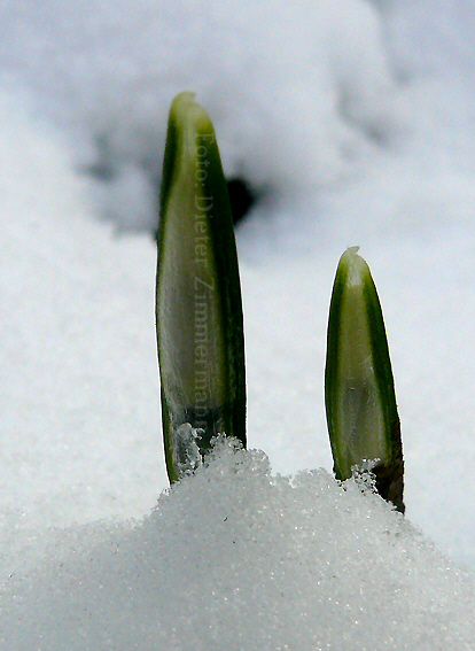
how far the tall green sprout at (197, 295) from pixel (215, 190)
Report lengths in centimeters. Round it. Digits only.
1
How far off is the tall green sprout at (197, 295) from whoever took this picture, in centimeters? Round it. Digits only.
12
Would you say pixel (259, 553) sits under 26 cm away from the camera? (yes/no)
yes
